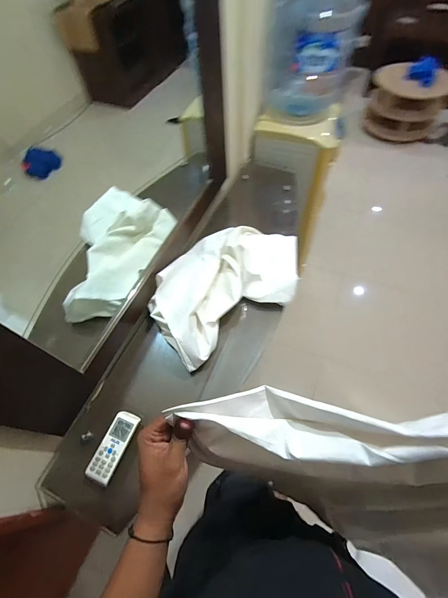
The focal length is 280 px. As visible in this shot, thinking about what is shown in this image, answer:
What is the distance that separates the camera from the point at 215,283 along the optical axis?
0.784 metres

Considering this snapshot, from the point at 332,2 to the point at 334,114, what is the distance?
1.200 ft

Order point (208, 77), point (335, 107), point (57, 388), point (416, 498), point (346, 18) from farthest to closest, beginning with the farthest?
point (335, 107)
point (346, 18)
point (208, 77)
point (57, 388)
point (416, 498)

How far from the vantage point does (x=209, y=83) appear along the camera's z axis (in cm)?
76.6

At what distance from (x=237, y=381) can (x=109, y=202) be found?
715 millimetres

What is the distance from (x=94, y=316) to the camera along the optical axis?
2.617ft

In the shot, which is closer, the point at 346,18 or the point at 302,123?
the point at 346,18

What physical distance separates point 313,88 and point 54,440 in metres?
1.361

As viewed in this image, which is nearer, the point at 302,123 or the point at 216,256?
the point at 216,256

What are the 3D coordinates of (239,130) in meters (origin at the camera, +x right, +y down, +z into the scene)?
(0.057, -0.615, 1.032)

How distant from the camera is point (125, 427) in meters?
0.617

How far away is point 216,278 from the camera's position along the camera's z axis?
0.801 metres

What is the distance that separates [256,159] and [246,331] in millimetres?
797

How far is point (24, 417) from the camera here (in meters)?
0.476

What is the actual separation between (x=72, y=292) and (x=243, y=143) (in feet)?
2.774

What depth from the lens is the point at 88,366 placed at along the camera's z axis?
1.960 ft

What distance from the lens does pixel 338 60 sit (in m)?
0.908

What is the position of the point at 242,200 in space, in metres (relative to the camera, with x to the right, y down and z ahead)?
(0.095, -0.506, 1.459)

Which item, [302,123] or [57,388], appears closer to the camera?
[57,388]

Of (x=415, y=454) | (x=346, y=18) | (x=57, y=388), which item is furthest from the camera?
(x=346, y=18)

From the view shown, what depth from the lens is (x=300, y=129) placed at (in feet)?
3.898

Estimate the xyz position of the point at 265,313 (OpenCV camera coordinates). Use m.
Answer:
(0.118, 0.041, 0.798)

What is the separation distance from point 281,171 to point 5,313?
1667 mm
